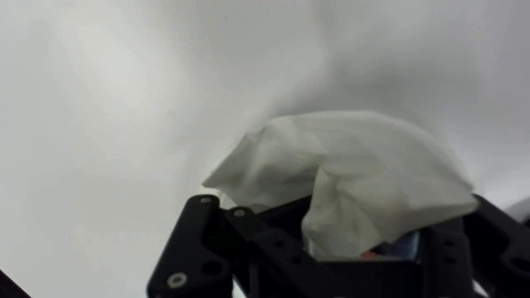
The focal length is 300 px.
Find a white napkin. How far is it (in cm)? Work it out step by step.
Pixel: (383, 178)
Edges: (309, 114), (363, 251)
Apparent size = sqrt((363 - 309)^2 + (251 - 114)^2) = 147 px
True size ≈ 6.4 cm
Distance = focal length * true size / apparent size = 300 * 6.4 / 147 = 13.1 cm
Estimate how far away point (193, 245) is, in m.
0.096
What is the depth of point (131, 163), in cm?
16.7
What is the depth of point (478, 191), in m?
0.164
